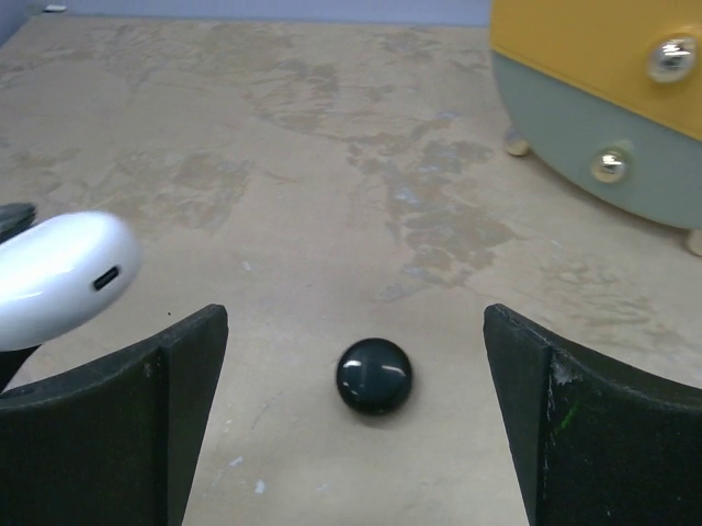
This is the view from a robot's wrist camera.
Q: how far away is the surface at (x=477, y=237) from the camera in this shot
(in mm) Reply in plain English.
A: Its depth is about 329 mm.
Q: Give the 3D distance separating the surface at (x=576, y=465) and the surface at (x=167, y=272). (in mm) Reply in plain English.
A: Somewhere around 322 mm.
Q: distance the surface at (x=38, y=476) and the surface at (x=337, y=24)
(in mm) Reply in plain English.
A: Around 527 mm.
Q: quick q: the surface at (x=38, y=476) under 100 mm from the cam?
A: yes
Q: I want to know how far the surface at (x=634, y=442) is from the camera. (in mm) Reply in plain English.
A: 68 mm or so.
Q: How much larger is the depth of the surface at (x=167, y=272) than that of the surface at (x=135, y=460)? (in mm) Reply in plain English.
A: The surface at (x=167, y=272) is farther by 250 mm.
Q: Do you think the surface at (x=576, y=465) or the surface at (x=337, y=24) is closer to the camera? Reply in plain English.
A: That would be the surface at (x=576, y=465).
